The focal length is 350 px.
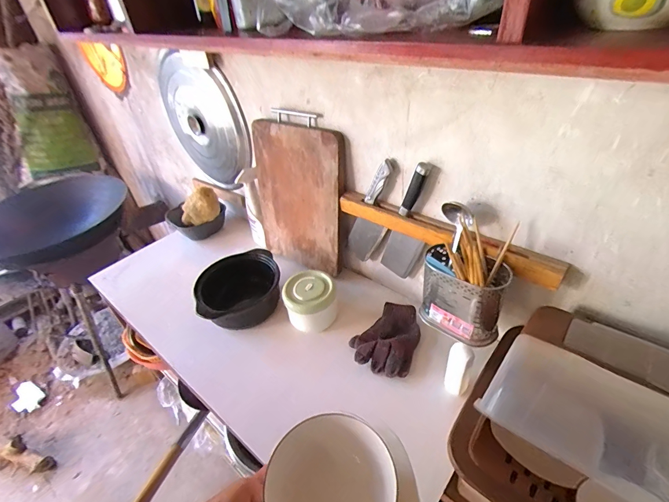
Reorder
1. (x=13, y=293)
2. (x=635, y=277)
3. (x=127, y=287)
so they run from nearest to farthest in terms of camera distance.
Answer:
1. (x=635, y=277)
2. (x=127, y=287)
3. (x=13, y=293)

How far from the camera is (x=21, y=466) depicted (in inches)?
52.17

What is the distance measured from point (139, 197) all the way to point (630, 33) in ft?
6.904

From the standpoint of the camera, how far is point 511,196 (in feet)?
1.979

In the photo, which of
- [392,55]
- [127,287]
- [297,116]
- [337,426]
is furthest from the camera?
[127,287]

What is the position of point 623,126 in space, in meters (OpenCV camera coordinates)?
(0.382, -0.165, 0.457)

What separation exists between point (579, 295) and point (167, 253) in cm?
113.3

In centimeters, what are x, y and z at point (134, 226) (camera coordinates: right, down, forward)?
(-96.0, -11.8, 165.8)

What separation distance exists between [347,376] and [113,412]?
1.340 metres

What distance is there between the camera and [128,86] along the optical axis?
49.20 inches

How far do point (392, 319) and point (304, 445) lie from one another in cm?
47.0

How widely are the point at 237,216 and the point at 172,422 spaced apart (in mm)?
953

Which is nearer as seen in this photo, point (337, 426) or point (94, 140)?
point (337, 426)

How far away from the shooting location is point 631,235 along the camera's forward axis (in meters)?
0.520

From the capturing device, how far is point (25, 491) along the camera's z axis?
129.1 cm

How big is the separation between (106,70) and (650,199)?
67.19 inches

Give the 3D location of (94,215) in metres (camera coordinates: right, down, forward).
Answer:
(-1.095, -0.162, 1.577)

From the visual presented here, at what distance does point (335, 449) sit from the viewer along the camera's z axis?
0.381 meters

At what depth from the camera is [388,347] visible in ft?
2.465

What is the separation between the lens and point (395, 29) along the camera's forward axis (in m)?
0.360

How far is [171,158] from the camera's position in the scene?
1.363 metres

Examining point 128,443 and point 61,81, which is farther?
point 61,81

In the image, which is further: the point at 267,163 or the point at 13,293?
the point at 13,293
